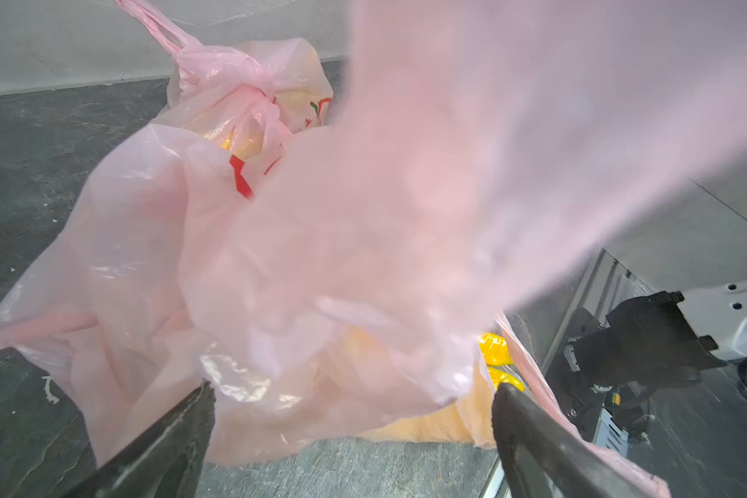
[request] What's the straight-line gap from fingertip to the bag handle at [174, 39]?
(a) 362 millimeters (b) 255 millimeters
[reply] (a) 362 millimeters
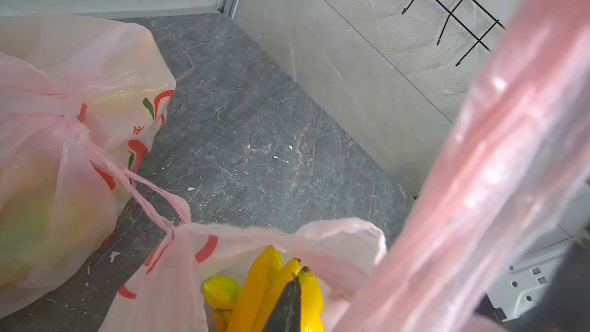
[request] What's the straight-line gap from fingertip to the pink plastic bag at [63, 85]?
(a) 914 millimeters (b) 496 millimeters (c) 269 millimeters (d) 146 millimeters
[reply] (c) 269 millimeters
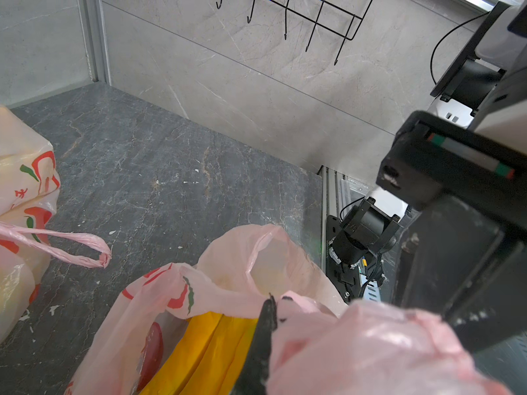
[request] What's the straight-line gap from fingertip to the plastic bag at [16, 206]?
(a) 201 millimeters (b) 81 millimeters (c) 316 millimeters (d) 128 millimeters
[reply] (c) 316 millimeters
